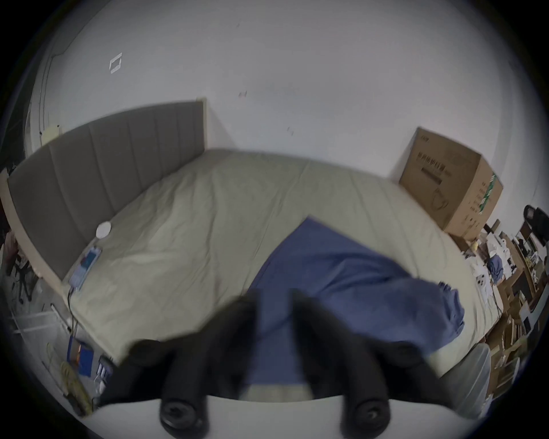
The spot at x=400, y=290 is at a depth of 298 millimeters.
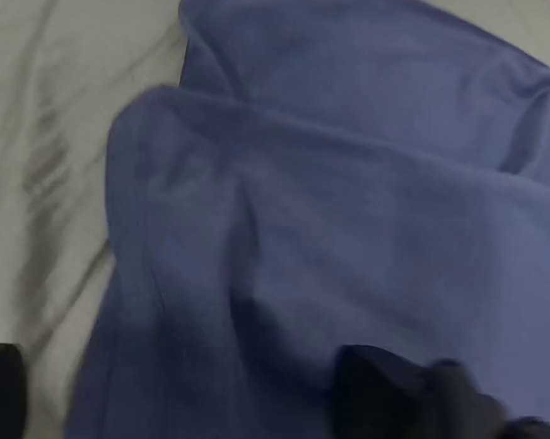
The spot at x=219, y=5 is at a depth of 205 millimeters.
